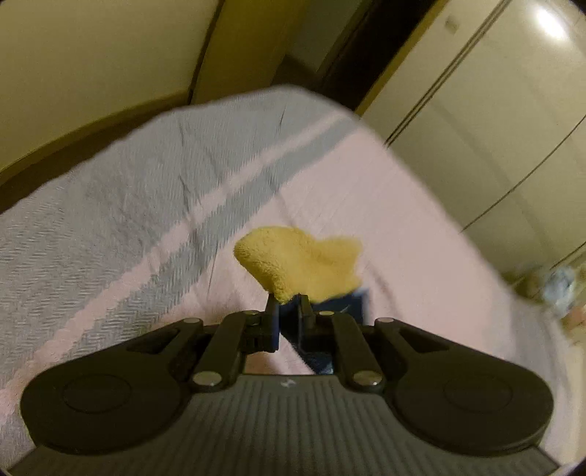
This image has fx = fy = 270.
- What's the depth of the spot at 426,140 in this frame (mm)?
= 1337
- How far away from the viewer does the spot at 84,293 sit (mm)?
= 317
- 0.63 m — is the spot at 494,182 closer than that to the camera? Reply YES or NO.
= NO
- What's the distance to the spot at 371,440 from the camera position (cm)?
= 4.2
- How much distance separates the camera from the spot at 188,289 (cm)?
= 40.5
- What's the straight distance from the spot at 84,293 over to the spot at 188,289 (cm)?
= 17.2
